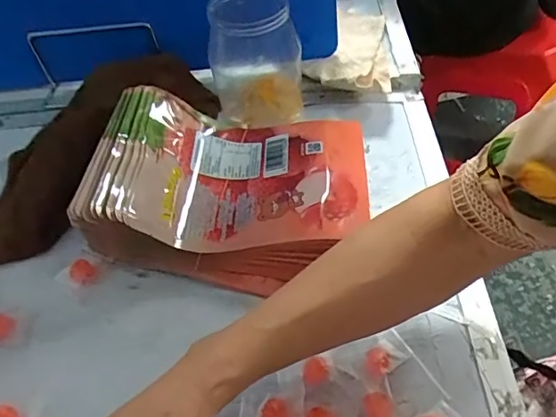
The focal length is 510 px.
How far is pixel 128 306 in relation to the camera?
456mm

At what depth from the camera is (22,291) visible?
1.570 feet

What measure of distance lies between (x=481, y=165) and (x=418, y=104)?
303 millimetres

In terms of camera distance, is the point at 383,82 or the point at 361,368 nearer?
the point at 361,368

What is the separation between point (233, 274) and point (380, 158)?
205 mm

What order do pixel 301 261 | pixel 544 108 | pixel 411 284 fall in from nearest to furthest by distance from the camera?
pixel 544 108, pixel 411 284, pixel 301 261

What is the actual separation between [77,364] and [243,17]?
39.2 cm

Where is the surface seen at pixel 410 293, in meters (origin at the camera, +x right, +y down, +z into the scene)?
(0.089, 0.057, 0.342)

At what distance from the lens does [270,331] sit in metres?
0.322

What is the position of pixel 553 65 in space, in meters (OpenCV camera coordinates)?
(0.528, -0.274, 0.952)

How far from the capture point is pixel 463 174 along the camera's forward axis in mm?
330

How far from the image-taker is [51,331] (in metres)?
0.453

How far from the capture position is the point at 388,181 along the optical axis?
52.3 cm

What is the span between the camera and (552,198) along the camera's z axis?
278 mm

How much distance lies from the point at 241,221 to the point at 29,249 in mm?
212

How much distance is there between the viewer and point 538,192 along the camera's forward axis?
0.281 metres

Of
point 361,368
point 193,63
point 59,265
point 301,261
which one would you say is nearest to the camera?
point 361,368

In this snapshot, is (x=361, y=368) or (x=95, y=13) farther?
(x=95, y=13)

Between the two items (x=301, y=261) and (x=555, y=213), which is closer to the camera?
(x=555, y=213)

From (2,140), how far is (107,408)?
0.371 m

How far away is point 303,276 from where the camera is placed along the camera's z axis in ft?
1.153

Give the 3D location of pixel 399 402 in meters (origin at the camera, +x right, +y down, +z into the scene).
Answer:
(0.091, 0.144, 0.379)

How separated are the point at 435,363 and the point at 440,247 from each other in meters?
0.114
